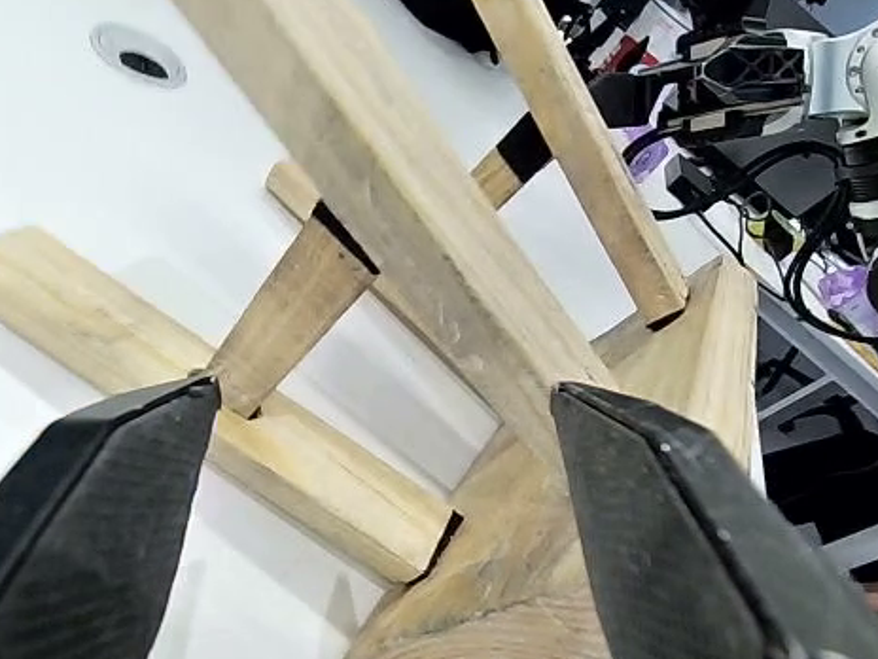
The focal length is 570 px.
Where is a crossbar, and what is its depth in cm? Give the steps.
Location: (292, 290)
Endpoints: (257, 293), (319, 339)
Span in the image = sqrt((319 - 257)^2 + (339 - 293)^2) = 77 px
True span ≈ 2.6 cm
Distance = focal length * true span / span in the image = 570 * 2.6 / 77 = 19.2 cm
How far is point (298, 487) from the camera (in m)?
0.223
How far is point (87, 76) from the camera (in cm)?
33.7
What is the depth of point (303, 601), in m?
0.223
